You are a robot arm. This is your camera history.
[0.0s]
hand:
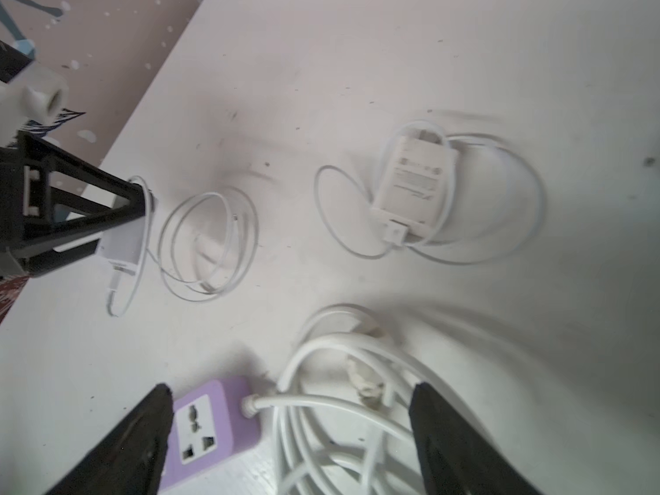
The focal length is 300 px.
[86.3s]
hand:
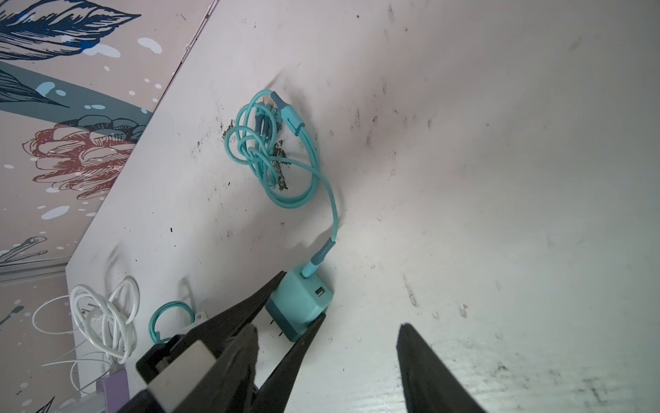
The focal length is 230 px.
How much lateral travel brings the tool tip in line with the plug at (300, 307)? 2.1 centimeters to the left
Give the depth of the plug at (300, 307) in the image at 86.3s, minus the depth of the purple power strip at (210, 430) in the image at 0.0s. -2.8 centimeters
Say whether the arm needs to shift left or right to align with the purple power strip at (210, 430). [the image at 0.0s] Left
